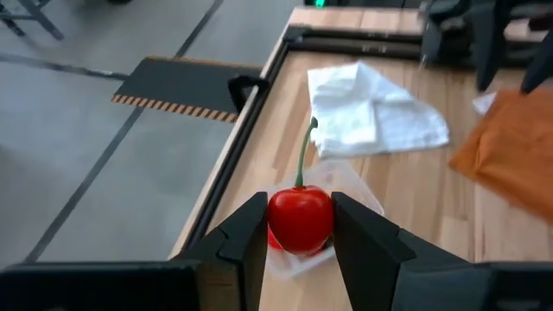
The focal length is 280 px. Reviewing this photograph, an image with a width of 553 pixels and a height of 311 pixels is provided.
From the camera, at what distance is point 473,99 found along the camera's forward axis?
534mm

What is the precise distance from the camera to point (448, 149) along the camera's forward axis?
488 millimetres

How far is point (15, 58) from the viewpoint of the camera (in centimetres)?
267.7

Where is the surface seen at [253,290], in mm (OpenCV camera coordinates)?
(-7, 36, 76)

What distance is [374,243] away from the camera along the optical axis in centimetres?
6.8

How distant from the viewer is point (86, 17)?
113.41 inches

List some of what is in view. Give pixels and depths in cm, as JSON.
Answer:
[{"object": "red cherry", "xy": [300, 218], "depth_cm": 9.1}]

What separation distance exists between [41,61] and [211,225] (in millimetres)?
3112

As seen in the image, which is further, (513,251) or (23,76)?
(23,76)

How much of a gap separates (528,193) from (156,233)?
4.843 feet

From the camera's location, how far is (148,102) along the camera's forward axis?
2011 mm

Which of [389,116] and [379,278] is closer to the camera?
[379,278]

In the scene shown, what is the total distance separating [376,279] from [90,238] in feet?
5.941

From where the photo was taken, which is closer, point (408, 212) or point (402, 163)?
point (408, 212)

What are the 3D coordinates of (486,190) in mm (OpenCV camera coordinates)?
(331, 51, 440)

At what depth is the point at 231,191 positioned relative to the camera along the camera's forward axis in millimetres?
518

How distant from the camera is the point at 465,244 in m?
0.404

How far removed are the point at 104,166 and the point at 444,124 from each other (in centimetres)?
188.5
